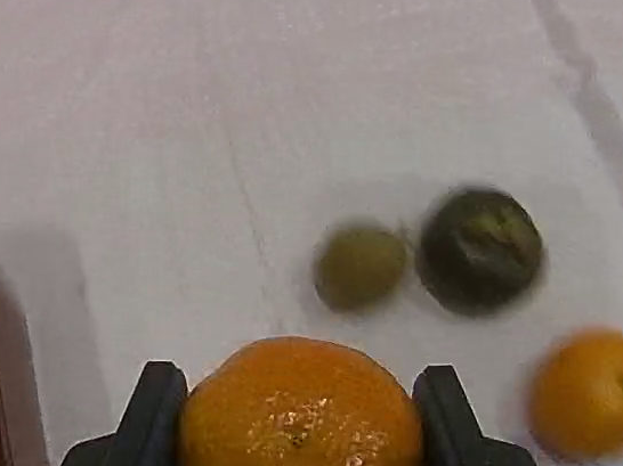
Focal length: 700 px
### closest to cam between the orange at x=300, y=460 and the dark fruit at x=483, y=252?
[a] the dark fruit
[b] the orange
[b]

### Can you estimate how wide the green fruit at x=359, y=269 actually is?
0.028 m.

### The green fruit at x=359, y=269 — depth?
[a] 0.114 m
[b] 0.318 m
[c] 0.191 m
[c]

